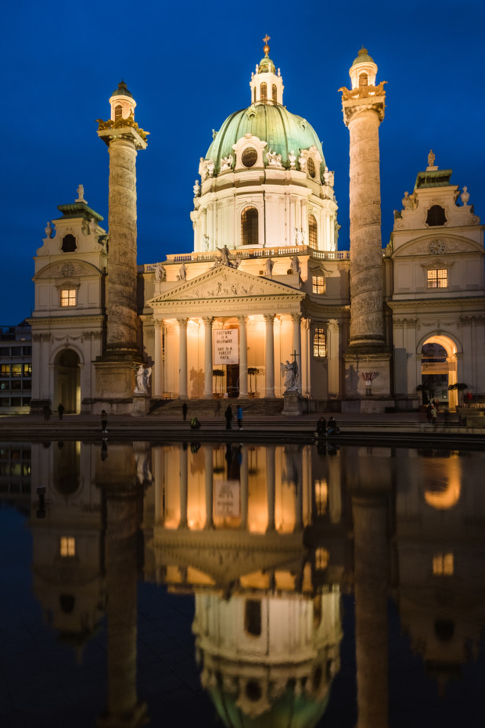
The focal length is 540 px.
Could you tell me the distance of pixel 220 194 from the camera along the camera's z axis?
6246 cm

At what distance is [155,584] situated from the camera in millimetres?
6200

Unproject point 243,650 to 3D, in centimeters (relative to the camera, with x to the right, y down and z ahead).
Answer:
(1, 245, 455)

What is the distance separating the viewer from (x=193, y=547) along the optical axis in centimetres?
771

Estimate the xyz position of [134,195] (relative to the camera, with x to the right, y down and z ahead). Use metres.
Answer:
(-9.85, -15.41, 50.75)

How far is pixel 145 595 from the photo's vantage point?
585 cm

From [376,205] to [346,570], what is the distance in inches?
1598

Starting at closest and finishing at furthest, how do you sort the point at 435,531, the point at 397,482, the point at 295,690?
1. the point at 295,690
2. the point at 435,531
3. the point at 397,482

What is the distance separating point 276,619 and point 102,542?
3.77m

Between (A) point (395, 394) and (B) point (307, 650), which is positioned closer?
(B) point (307, 650)

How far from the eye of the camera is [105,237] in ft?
198

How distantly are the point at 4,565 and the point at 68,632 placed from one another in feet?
8.48

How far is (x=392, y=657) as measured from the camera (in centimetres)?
438

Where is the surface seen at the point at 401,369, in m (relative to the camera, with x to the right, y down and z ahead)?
(14.20, 0.47, 48.37)

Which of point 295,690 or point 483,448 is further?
point 483,448

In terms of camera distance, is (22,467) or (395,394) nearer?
(22,467)

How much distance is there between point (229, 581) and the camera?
629 cm

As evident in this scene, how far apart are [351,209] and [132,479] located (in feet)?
117

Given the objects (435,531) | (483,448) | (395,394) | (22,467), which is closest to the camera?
(435,531)

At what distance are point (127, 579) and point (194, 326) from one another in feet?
153

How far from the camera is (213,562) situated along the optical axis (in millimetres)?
7041

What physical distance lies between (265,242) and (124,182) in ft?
55.7

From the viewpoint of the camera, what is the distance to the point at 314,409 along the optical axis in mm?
43394
